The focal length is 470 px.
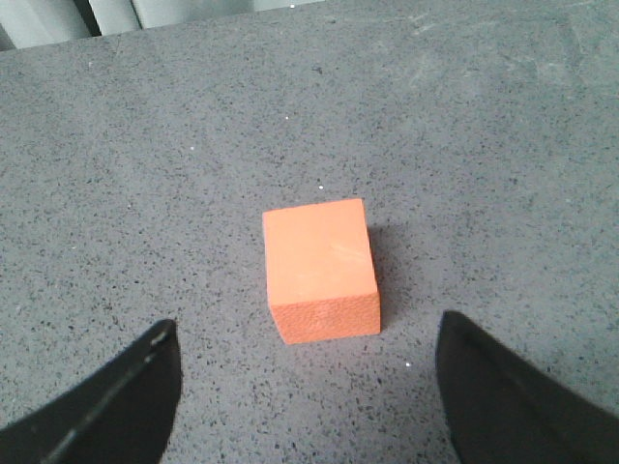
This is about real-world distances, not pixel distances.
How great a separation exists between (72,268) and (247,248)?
13.1 centimetres

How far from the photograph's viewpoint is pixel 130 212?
0.377 metres

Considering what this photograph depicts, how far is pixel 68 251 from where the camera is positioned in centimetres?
36.1

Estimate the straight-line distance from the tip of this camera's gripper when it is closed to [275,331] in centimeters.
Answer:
19.2

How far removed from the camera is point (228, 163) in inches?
15.56

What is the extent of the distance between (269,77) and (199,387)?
0.956 ft

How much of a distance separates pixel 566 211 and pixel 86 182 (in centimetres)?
37.4

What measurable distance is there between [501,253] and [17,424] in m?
0.299

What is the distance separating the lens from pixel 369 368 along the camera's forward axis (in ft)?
0.929

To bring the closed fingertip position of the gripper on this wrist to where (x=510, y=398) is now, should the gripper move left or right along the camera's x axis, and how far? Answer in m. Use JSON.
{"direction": "right", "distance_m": 0.033}

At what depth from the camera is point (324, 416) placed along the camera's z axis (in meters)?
0.271

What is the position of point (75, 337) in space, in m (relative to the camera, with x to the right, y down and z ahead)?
(-0.158, 0.077, 0.318)

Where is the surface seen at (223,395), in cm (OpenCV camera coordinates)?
(-5.3, 10.4, 28.4)

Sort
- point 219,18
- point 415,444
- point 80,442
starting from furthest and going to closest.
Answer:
1. point 219,18
2. point 415,444
3. point 80,442

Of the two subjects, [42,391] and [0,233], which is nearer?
[42,391]

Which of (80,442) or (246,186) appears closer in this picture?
(80,442)

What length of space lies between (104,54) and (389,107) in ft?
1.033

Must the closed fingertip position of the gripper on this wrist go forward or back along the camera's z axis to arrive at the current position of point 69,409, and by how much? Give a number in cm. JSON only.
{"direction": "back", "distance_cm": 4.2}

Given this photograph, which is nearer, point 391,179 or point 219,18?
point 391,179

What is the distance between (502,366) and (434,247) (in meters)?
0.244

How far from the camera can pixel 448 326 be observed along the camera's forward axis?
0.108 meters

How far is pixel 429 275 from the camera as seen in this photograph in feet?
1.031

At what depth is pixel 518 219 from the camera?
33.1cm

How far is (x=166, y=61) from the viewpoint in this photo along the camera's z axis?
48.8cm

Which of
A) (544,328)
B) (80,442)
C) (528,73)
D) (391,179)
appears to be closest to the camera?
(80,442)

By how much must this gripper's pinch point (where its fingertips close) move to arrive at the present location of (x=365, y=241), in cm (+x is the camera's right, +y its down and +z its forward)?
(2.7, -2.1, 13.8)

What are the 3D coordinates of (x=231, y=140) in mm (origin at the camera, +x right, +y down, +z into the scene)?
(-71, -71, 411)
